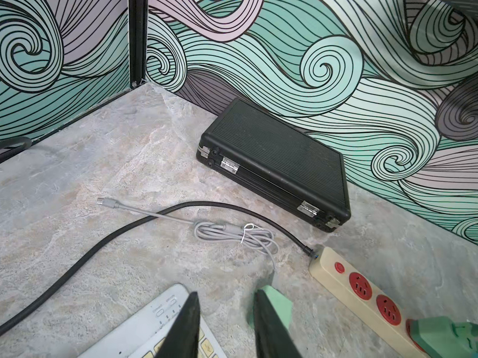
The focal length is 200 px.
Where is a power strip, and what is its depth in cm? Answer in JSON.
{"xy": [347, 284], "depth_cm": 29.7}
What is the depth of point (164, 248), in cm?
27.3
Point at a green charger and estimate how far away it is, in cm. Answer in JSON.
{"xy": [446, 339], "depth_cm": 24.4}
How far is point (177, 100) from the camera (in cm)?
52.4
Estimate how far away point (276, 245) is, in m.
0.33
